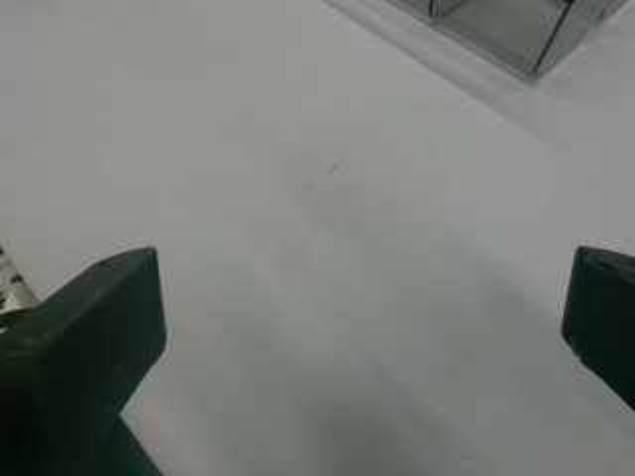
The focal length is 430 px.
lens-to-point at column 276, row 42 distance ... 0.224 m
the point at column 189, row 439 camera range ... 0.139 m
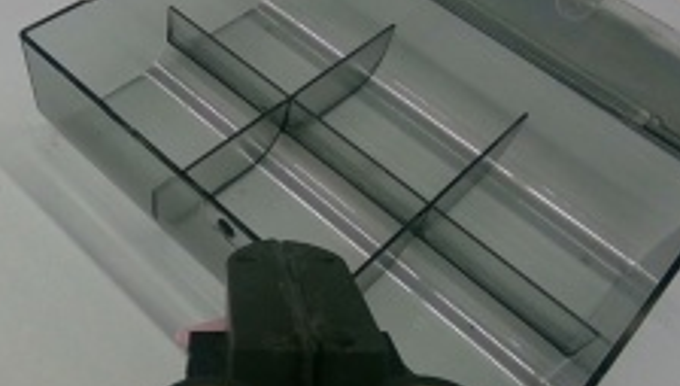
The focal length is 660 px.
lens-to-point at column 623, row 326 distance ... 0.179 m
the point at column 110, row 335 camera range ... 0.185 m
